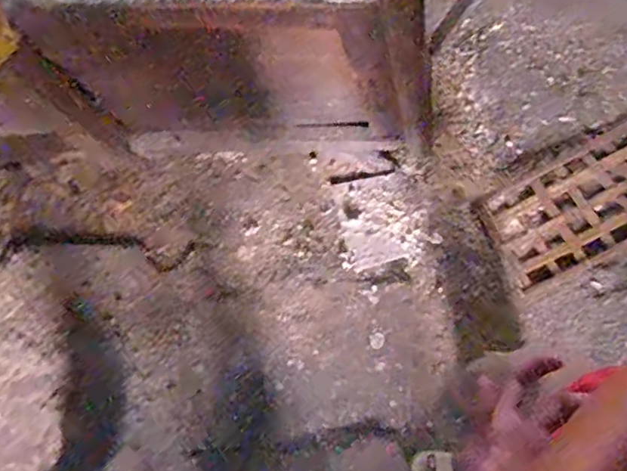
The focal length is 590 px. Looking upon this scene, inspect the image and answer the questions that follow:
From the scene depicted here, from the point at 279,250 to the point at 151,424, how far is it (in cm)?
50.8

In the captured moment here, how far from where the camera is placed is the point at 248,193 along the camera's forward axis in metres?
1.556

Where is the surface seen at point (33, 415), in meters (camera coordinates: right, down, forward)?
(-0.652, 0.424, 1.518)

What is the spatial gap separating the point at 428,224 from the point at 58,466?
3.396ft

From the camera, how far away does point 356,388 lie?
4.540 feet

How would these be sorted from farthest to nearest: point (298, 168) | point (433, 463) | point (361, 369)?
1. point (298, 168)
2. point (361, 369)
3. point (433, 463)

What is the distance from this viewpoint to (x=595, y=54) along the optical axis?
156.5cm

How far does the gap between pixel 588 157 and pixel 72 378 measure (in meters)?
1.395

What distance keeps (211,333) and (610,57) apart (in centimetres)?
131.0

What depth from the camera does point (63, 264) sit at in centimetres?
163.1

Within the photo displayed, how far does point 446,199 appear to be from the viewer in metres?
1.497

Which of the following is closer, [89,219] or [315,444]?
[315,444]

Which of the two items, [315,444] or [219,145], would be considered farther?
[219,145]

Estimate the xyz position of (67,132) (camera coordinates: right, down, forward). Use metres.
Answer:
(-0.609, -0.259, 1.583)

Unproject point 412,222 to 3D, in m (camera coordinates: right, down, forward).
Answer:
(0.251, -0.032, 1.482)

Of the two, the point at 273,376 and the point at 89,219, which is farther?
the point at 89,219

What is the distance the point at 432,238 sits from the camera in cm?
146.8

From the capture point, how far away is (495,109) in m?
1.564

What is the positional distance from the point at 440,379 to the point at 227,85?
0.875 m

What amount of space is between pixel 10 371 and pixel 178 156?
2.131ft

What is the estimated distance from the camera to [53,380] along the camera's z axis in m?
1.526

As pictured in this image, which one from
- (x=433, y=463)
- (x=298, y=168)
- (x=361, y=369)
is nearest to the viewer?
(x=433, y=463)

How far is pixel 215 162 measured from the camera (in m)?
1.604
